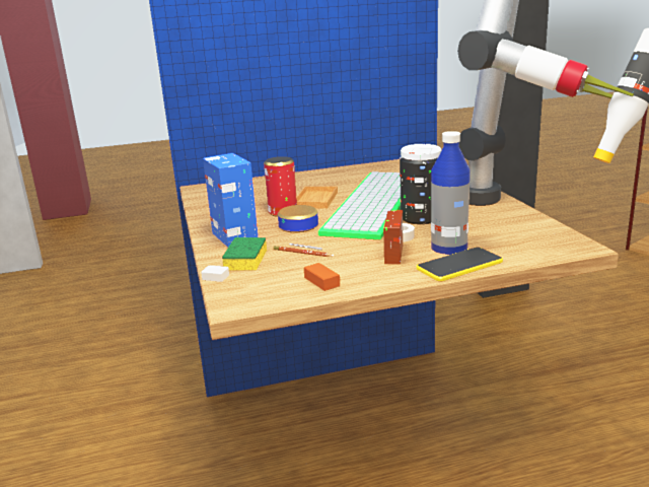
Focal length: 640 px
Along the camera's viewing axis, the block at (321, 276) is 1.06 m out.
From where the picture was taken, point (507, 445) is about 1.66 m away.
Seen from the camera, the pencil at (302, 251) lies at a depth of 1.21 m.
